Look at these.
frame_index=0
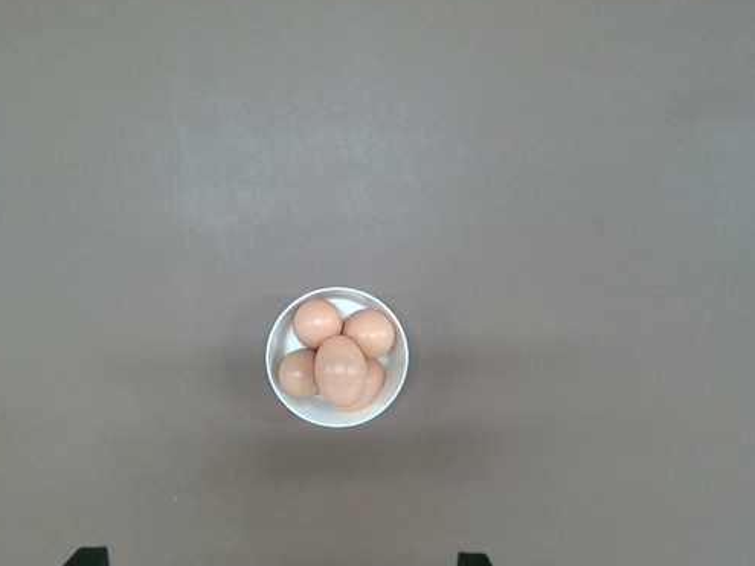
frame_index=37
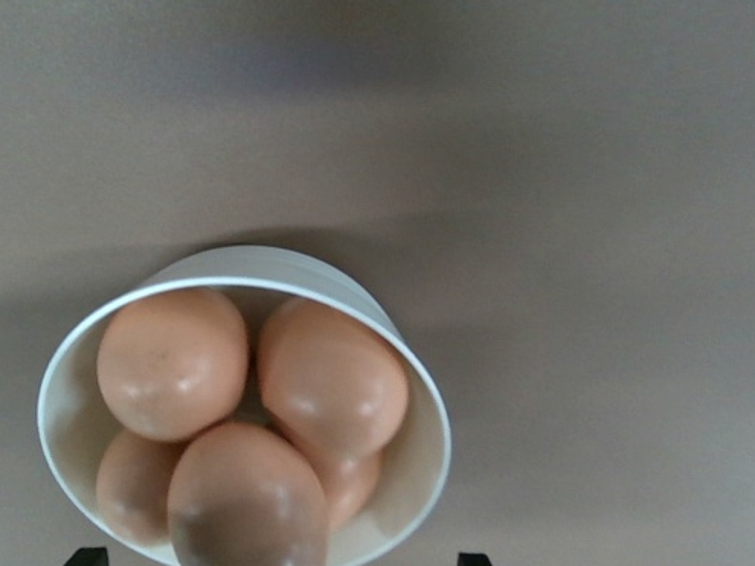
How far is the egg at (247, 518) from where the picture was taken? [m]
0.149 m
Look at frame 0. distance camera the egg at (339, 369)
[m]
0.477 m
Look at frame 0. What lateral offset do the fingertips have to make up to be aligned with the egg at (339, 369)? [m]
0.024 m to the right
